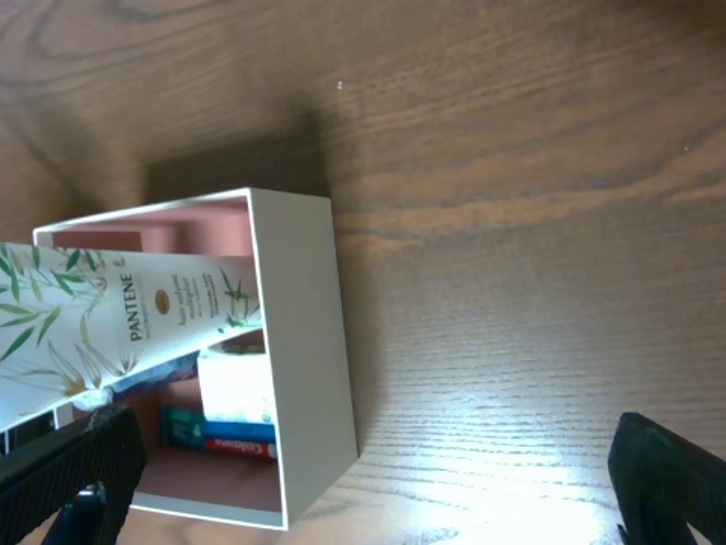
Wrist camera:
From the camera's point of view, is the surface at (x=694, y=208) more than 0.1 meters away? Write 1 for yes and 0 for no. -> 1
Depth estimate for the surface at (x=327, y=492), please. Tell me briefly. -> From the viewpoint of this photo, the surface at (x=327, y=492) is 36.8 centimeters away.
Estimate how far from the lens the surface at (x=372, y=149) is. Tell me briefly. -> In camera coordinates, the surface at (x=372, y=149) has a depth of 33.3 centimeters.
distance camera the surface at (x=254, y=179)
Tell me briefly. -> The surface at (x=254, y=179) has a depth from the camera of 37.4 centimeters.
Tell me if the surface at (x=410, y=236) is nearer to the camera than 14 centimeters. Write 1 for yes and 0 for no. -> 0
